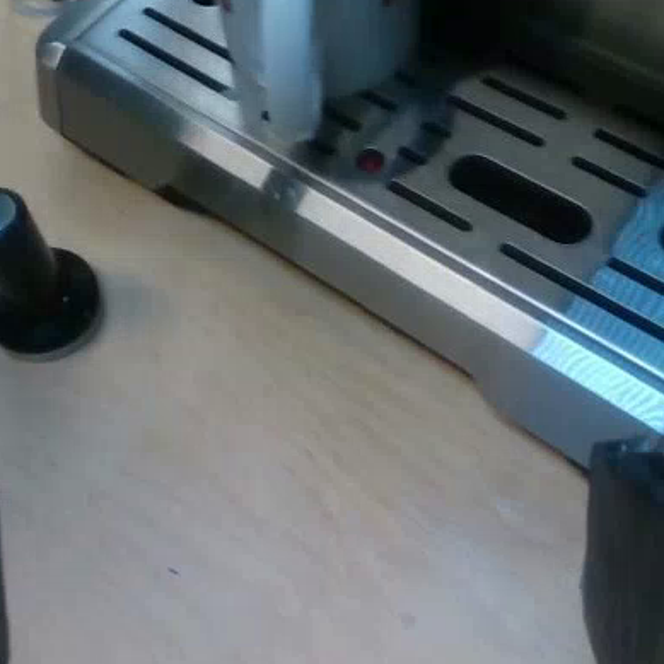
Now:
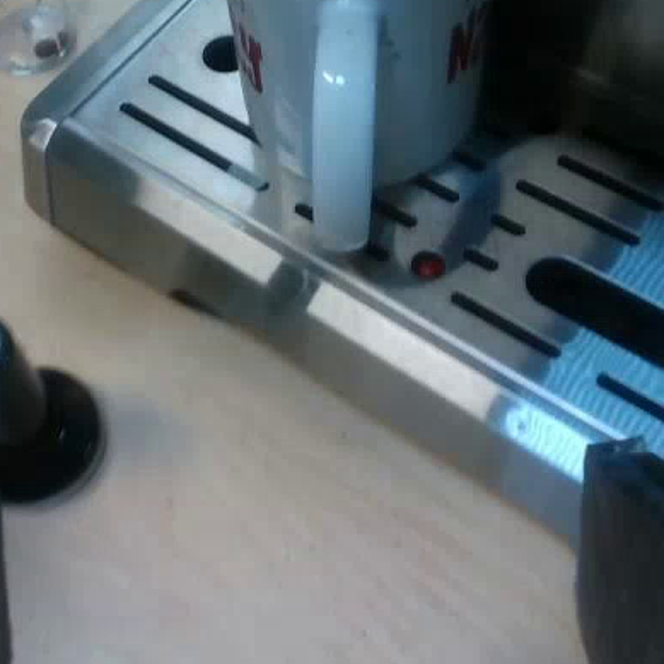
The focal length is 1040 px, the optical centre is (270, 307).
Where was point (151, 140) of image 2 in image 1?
[144, 60]
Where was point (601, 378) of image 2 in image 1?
[504, 247]
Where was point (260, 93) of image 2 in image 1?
[230, 13]
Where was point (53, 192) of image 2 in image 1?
[63, 106]
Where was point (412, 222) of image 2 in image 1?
[357, 127]
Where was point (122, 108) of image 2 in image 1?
[120, 33]
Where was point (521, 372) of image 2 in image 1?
[440, 244]
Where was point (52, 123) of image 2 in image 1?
[61, 46]
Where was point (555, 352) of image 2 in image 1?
[468, 227]
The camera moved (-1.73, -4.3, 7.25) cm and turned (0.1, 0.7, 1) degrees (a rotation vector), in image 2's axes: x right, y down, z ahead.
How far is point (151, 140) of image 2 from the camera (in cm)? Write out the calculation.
Same point in image 1: (144, 60)
Lens distortion: small
Corrected for the turn = (144, 60) rotated by (-0.1, -0.7, -1) degrees = (127, 64)
Disparity in y = 64 - 140 = -76 px
Pixels from centre = 64 - 307 = -243 px
Depth = (focal length · move down - pixels from centre · move ahead) / disparity = (1040 · (-4.3) - (-243) · 7.25) / (-76) = (-4472 - (-1761.75)) / (-76) = -2710.25 / (-76) = 35.7 cm
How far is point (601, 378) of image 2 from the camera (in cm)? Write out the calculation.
Same point in image 1: (504, 247)
Lens distortion: small
Corrected for the turn = (504, 247) rotated by (-0.1, -0.7, -1) degrees = (490, 245)
Disparity in y = 245 - 378 = -133 px
Pixels from centre = 245 - 307 = -62 px
Depth = (focal length · move down - pixels from centre · move ahead) / disparity = (1040 · (-4.3) - (-62) · 7.25) / (-133) = (-4472 - (-449.5)) / (-133) = -4022.5 / (-133) = 30.2 cm
